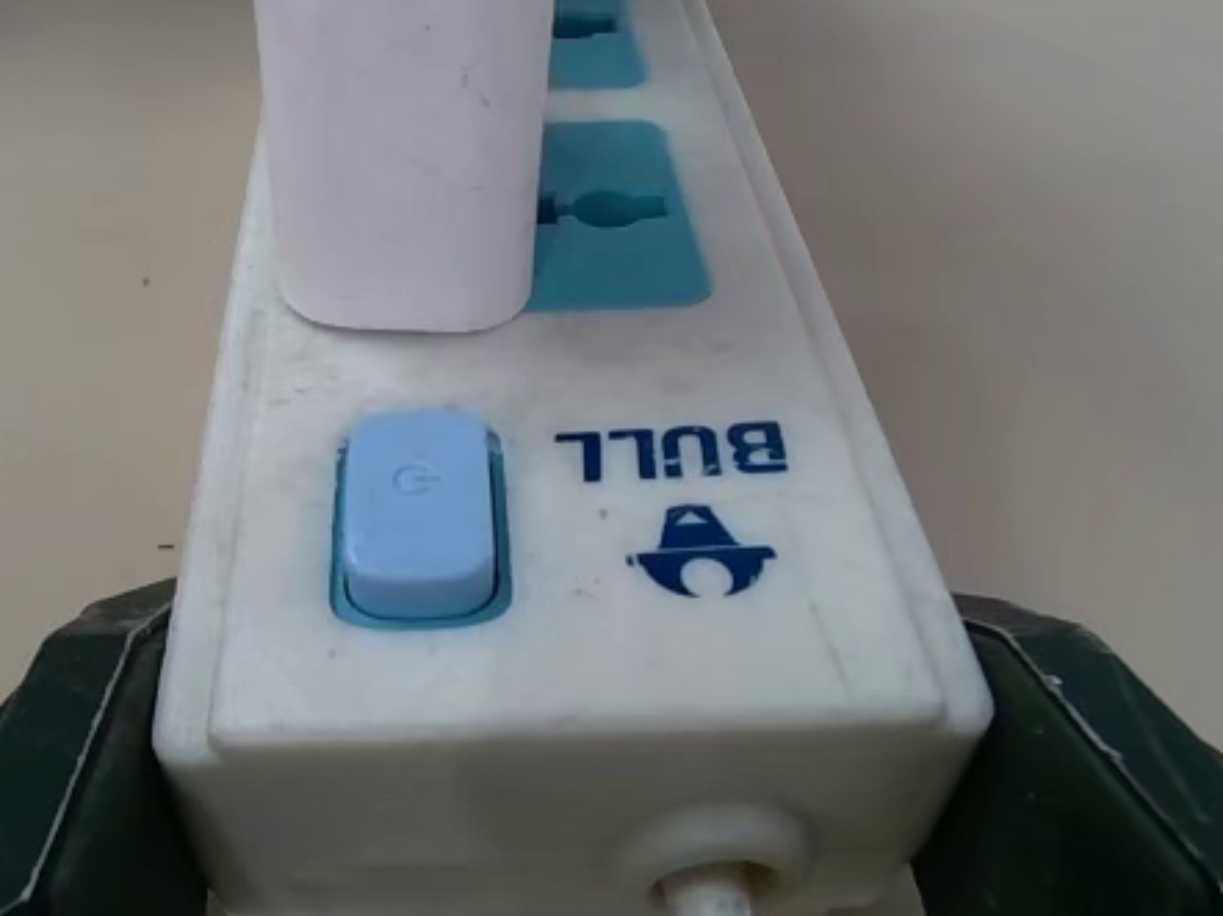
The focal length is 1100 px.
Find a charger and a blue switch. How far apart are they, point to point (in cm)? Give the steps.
Charger: at (399, 81), depth ≈ 8.0 cm
Blue switch: at (416, 521), depth ≈ 7.6 cm
Offset in the image plane ≈ 3.2 cm
Depth offset = 8.0 − 7.6 = 0.4 cm
Total distance = √(offset in the image plane² + depth offset²) = √(3.2² + 0.4²) = 3.2 cm
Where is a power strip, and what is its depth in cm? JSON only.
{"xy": [690, 593], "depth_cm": 7.5}
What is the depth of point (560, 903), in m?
0.082
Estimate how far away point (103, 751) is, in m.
0.067
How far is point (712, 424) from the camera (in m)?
0.086
